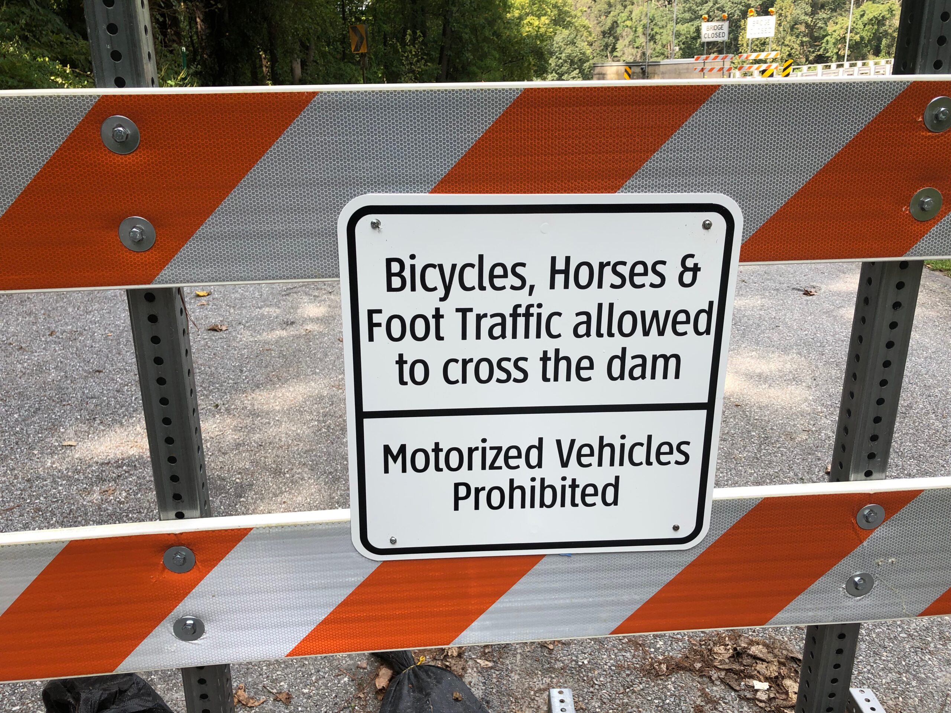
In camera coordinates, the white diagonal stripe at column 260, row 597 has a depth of 130 cm.
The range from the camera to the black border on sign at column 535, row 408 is 123 cm.
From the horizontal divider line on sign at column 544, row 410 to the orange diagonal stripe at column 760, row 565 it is 39 cm.
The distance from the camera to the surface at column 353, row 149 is 114 cm.
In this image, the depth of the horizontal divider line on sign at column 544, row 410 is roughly 124 cm.
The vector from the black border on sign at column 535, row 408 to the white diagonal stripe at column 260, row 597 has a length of 44 cm.
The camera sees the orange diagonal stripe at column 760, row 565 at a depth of 135 cm.
